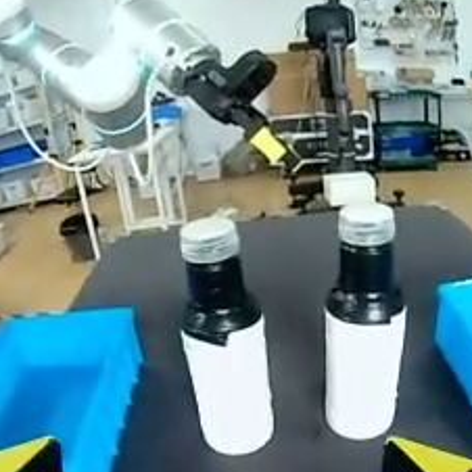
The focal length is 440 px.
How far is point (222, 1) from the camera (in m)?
3.627
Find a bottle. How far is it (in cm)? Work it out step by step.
Location: (220, 320)
Endpoints: (182, 340), (263, 332)
Span in the image = √((263 − 182)² + (340 − 332)²) = 81 px
Actual span ≈ 5.9 cm
Depth = focal length × actual span ÷ span in the image = 440 × 5.9 ÷ 81 = 32.0 cm
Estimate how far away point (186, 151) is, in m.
4.251
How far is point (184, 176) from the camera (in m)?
4.212
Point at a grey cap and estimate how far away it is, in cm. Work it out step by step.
Location: (211, 241)
Endpoints: (180, 246), (237, 235)
Span in the image = √((237 − 180)² + (246 − 235)²) = 58 px
Actual span ≈ 3.9 cm
Depth = focal length × actual span ÷ span in the image = 440 × 3.9 ÷ 58 = 29.6 cm
